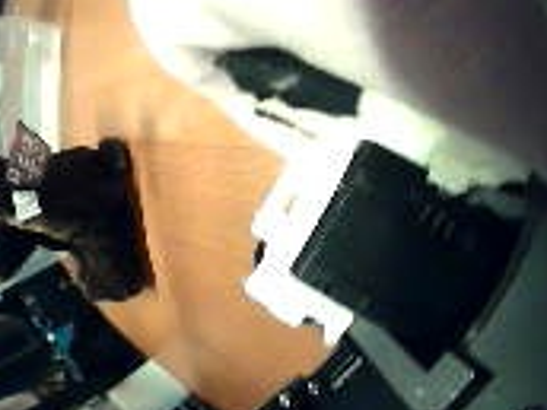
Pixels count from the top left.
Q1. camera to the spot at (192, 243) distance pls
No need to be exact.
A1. 152 mm

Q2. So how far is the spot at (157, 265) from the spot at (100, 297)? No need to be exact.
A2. 60 mm

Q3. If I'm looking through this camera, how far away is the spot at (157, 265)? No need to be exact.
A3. 187 mm

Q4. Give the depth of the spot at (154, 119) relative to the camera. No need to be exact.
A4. 129 mm

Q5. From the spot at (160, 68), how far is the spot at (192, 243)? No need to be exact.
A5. 112 mm

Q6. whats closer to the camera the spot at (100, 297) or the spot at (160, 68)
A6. the spot at (160, 68)

